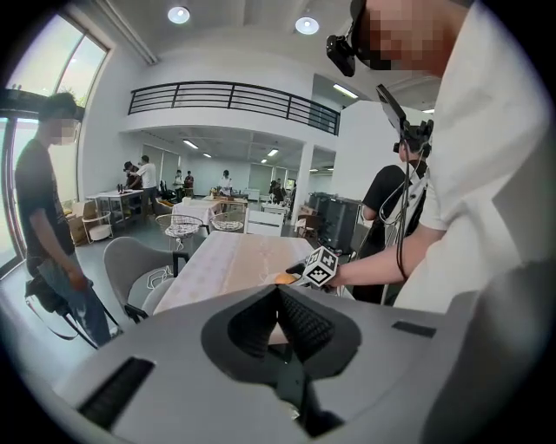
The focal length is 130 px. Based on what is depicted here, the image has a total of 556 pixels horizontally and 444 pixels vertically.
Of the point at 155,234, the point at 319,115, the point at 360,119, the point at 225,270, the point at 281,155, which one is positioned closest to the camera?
the point at 225,270

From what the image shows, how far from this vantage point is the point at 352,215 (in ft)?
7.182

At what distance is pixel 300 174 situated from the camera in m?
3.375

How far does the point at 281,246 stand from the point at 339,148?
12.157 ft

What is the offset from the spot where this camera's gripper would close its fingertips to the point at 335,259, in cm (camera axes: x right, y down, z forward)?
(16.2, 5.8, 24.1)

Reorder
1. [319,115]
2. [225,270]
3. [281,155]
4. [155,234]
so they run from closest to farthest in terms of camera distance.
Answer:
1. [225,270]
2. [155,234]
3. [319,115]
4. [281,155]

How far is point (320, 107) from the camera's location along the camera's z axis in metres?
3.038

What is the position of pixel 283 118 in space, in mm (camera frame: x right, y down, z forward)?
(170, -2610, 2804)

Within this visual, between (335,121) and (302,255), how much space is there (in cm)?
440.9

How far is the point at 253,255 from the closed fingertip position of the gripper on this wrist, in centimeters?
59.9

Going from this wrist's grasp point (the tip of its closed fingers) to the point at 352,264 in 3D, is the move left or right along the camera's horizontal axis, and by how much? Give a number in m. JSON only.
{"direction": "right", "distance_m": 0.223}

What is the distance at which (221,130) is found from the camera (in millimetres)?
3032

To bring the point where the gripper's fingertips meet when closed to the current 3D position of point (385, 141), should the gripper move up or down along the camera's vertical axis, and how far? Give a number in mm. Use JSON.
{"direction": "up", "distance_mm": 1618}

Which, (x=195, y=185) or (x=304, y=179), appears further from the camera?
(x=195, y=185)

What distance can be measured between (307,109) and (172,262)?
4.390 meters

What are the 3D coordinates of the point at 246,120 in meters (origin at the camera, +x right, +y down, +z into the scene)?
(-0.730, -2.423, 2.624)

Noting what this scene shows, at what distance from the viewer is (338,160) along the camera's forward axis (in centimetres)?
326.6

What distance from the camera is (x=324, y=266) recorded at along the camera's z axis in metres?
0.320

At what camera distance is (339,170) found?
323.0 centimetres

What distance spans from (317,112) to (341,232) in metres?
3.487

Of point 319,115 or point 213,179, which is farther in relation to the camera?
point 213,179

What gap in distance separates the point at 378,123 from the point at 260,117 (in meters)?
2.684

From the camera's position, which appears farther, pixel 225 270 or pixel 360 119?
pixel 360 119

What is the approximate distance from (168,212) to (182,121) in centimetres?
284.5

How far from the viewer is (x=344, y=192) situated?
302.1 cm

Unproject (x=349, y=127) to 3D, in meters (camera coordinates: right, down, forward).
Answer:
(1.937, -2.497, 2.783)

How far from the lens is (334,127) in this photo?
3.267 meters
